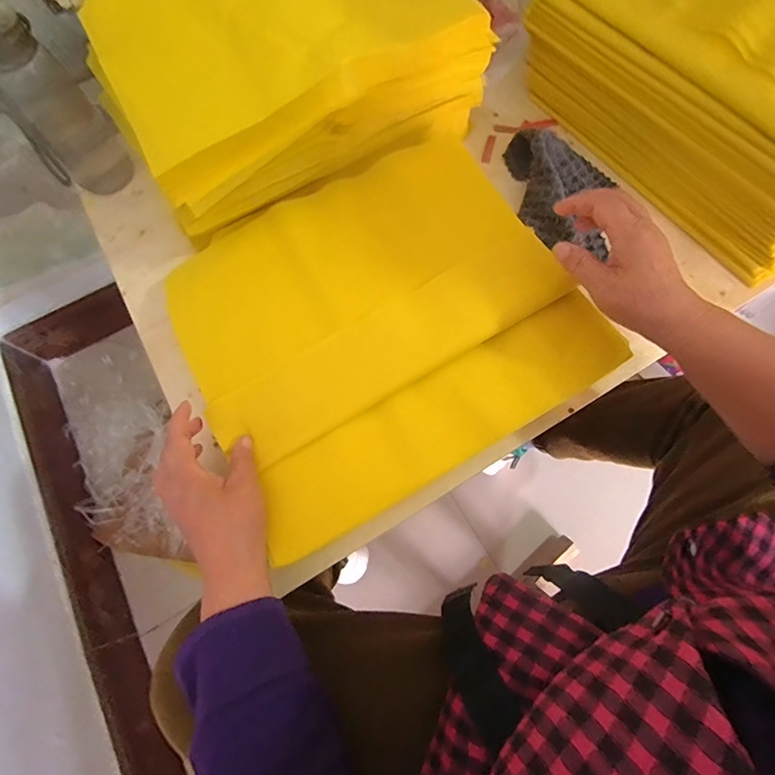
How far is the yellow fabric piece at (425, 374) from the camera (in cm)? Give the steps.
Endpoints: (212, 434), (535, 235)
Real size: about 36.0 cm
Size in pixels = sqrt((535 - 212)^2 + (434 - 235)^2) = 379 px
Focal length: about 420 px
Depth = focal length * real size / size in pixels = 420 * 36.0 / 379 = 39.9 cm
